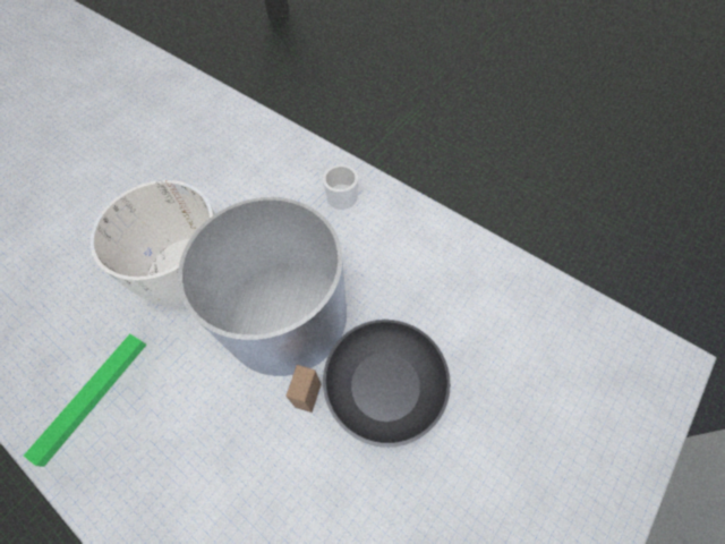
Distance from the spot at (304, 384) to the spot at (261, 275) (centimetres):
16.9
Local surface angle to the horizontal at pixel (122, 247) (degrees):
85
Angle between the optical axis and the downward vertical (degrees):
29
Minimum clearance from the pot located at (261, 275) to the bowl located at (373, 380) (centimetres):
0.6
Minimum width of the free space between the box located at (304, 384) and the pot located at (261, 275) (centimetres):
0.7
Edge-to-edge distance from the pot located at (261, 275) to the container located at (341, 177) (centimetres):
8.9
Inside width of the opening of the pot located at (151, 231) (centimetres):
11.8
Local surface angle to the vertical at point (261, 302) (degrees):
90
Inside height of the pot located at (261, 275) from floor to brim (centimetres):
12.0
